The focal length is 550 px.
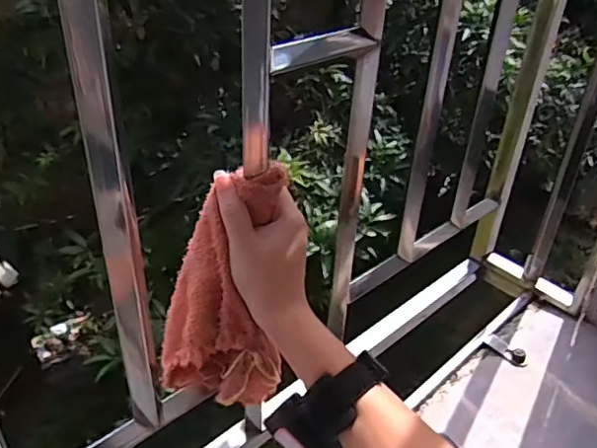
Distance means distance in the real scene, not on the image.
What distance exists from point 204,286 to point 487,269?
0.50 m

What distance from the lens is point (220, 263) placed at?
0.40m

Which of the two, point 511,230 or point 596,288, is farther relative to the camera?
point 511,230

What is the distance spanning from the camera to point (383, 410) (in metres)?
0.36

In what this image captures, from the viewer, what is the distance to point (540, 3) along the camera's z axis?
1.966 ft

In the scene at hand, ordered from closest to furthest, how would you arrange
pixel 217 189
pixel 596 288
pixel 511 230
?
pixel 217 189 → pixel 596 288 → pixel 511 230

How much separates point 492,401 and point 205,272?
368 millimetres

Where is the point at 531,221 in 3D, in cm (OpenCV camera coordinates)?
(30.8, -0.3, 72.4)

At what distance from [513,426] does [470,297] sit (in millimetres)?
253

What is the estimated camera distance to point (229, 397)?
43.1cm

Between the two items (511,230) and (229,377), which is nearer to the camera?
(229,377)

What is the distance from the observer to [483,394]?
59.8 centimetres

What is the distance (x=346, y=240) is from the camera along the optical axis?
1.684 ft

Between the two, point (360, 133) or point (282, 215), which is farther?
point (360, 133)

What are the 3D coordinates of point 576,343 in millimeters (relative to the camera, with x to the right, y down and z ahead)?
(340, 147, 667)

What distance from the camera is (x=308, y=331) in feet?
1.28

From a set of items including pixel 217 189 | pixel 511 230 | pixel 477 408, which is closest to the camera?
pixel 217 189

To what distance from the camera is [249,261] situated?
1.274ft

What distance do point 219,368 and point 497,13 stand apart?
1.373 feet

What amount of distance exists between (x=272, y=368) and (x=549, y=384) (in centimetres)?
34.7

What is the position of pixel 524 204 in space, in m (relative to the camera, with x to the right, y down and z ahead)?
(0.299, -0.025, 0.724)

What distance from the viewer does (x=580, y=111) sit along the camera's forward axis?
0.61 metres

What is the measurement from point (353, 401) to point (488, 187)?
460mm
